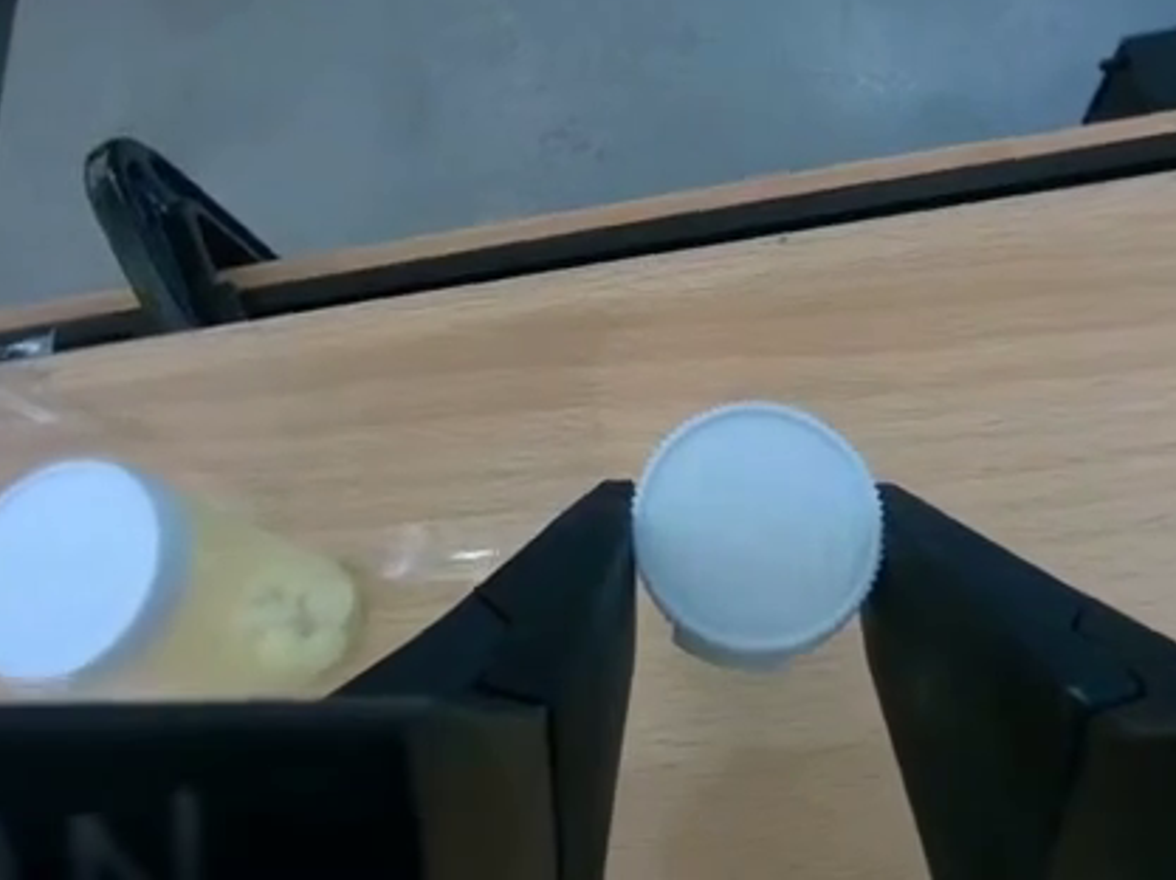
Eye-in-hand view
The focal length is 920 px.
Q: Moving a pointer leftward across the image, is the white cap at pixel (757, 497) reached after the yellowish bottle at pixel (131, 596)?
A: no
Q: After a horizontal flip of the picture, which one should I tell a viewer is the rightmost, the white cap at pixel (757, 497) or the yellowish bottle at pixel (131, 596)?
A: the yellowish bottle
